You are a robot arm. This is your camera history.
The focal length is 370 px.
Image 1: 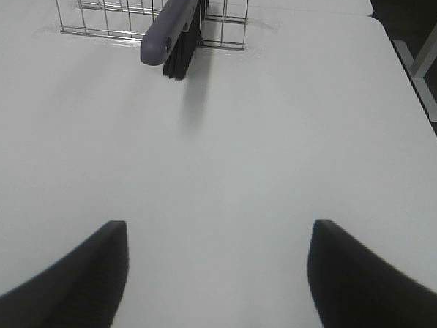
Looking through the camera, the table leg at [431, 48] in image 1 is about 1.502 m away.
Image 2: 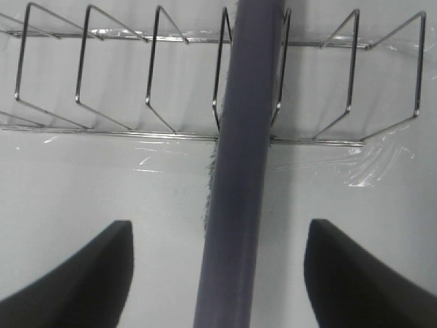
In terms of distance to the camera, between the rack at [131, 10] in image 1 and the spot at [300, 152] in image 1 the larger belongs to the rack at [131, 10] in image 1.
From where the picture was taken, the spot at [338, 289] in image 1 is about 0.099 m away.
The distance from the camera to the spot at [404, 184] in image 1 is 0.444 m.
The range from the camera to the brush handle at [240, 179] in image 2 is 0.210 m.
